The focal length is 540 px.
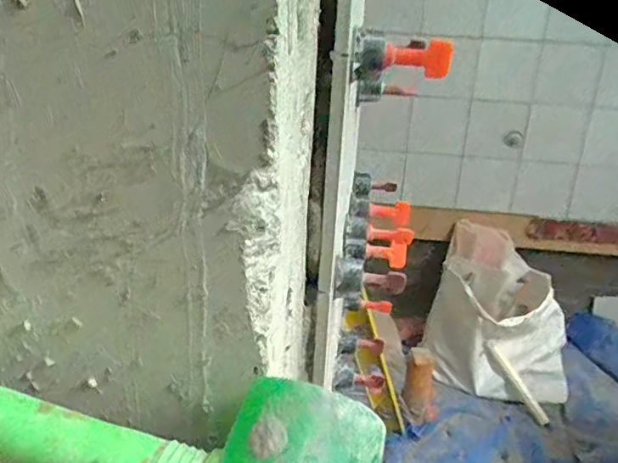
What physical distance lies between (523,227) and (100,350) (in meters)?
1.546

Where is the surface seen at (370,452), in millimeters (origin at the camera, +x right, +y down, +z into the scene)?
(23, 83, 201)

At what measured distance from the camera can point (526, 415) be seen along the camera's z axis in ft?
4.313

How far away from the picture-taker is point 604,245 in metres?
1.624

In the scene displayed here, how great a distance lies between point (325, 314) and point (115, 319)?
0.163m

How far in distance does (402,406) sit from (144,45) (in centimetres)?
119.1

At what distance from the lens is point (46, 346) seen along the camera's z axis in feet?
0.820

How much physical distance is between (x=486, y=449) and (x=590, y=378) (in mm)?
522

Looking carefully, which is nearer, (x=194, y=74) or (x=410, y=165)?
(x=194, y=74)

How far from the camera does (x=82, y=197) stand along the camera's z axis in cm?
22.0

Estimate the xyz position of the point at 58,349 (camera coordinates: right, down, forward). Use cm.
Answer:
(-11.7, 5.5, 25.0)

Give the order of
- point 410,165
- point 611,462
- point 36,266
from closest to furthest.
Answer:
point 36,266
point 611,462
point 410,165

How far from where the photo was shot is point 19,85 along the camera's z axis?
0.677 feet

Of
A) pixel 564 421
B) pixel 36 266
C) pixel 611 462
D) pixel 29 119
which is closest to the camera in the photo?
pixel 29 119

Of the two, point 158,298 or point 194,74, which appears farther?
point 158,298

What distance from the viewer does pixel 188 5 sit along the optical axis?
0.188 meters

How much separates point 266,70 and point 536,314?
1.294 metres

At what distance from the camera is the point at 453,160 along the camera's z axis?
150.6cm

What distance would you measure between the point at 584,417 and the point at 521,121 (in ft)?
2.550

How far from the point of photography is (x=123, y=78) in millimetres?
199

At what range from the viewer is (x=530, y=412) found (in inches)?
52.29

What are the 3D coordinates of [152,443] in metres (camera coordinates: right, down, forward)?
(-0.062, 0.084, 0.214)
